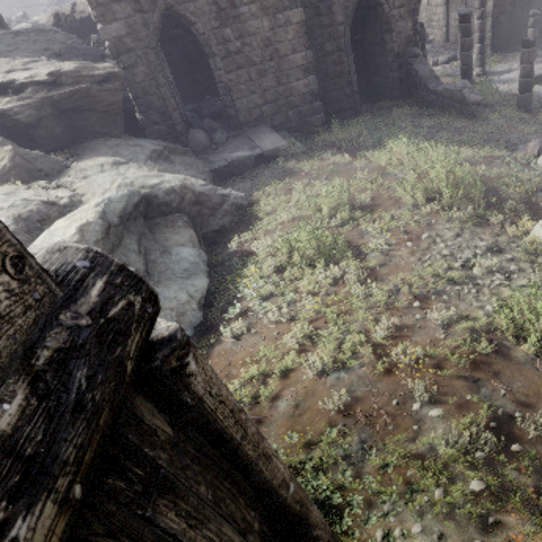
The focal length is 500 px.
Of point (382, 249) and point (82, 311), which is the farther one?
point (382, 249)

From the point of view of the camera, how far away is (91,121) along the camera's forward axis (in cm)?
1578

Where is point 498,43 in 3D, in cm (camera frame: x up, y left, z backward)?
(1276, -1294, -2817)

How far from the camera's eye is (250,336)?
8.56m

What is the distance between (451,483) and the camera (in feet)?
16.2

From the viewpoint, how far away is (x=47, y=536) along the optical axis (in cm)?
138

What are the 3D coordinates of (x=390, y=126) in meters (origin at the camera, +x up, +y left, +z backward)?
(4.77, -4.08, -17.00)

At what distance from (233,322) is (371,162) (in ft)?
25.6

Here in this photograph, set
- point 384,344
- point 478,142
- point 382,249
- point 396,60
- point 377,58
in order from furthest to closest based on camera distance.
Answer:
point 377,58 → point 396,60 → point 478,142 → point 382,249 → point 384,344

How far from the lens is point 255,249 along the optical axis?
11.2m

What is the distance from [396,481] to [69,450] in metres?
4.39

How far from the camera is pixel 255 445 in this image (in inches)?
111

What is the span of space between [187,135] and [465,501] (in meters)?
15.9

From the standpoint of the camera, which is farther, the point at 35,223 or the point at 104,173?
the point at 104,173

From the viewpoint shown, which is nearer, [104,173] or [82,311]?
[82,311]

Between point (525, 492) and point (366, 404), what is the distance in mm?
2186

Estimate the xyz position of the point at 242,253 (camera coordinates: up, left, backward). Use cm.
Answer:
(33, 54, -1150)

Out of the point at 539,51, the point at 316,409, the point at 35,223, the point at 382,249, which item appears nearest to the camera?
the point at 316,409

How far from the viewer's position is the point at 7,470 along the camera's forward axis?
4.53ft

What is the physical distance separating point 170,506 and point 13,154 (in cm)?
1343

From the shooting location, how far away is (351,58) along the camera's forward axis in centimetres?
1952

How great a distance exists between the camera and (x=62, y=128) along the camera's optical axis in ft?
51.3

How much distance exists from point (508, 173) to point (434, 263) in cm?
507
